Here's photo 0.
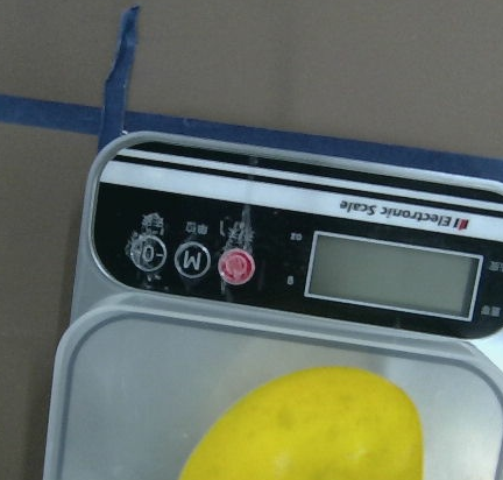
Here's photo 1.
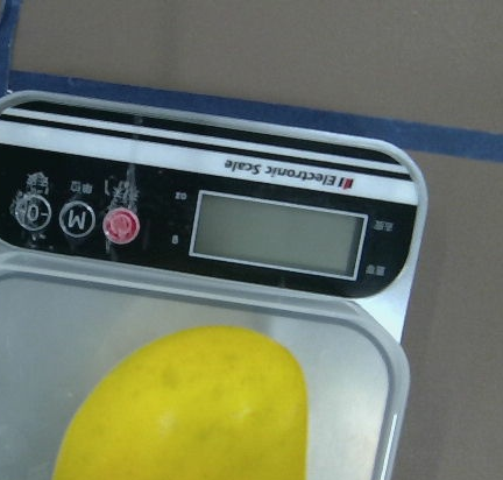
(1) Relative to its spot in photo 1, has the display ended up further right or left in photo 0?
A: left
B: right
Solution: B: right
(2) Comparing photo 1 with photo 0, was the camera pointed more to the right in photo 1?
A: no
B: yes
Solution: B: yes
